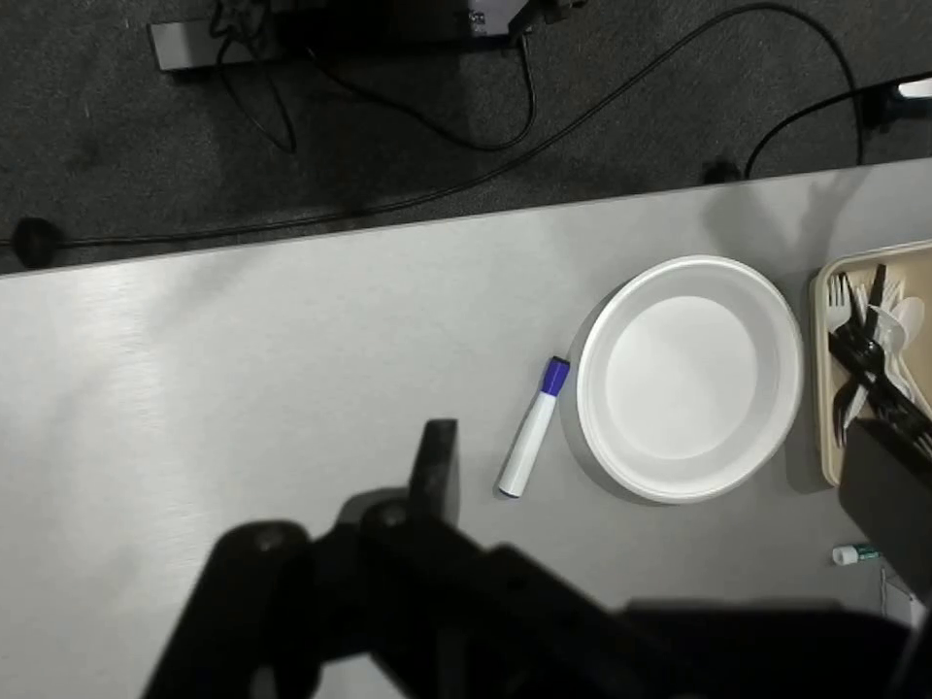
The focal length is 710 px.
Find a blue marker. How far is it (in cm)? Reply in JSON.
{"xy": [535, 428], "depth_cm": 62.8}
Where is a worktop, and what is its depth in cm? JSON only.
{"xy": [322, 369], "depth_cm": 58.0}
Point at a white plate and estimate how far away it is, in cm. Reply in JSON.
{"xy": [687, 378], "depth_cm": 66.4}
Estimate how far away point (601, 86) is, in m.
1.342
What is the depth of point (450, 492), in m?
0.134
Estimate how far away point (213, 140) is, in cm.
118.7
